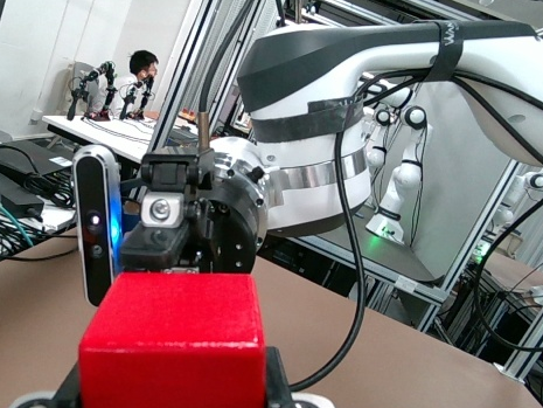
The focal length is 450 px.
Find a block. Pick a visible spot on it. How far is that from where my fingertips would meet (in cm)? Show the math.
Where the fingertips would meet: at (180, 370), depth ≈ 16.4 cm
Block: at (172, 370), depth ≈ 11.1 cm
Ahead = object depth - fingertip depth = 11.1 - 16.4 = -5.3 cm
Right of the fingertips ≈ 0.1 cm
Down from the fingertips ≈ -2.0 cm
Straight-line distance = √(ahead² + right² + down²) = √((-5.3)² + 0.1² + (-2.0)²) = 5.7 cm
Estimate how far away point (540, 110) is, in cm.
35.5
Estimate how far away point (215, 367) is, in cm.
11.1
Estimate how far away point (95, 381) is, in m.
0.114
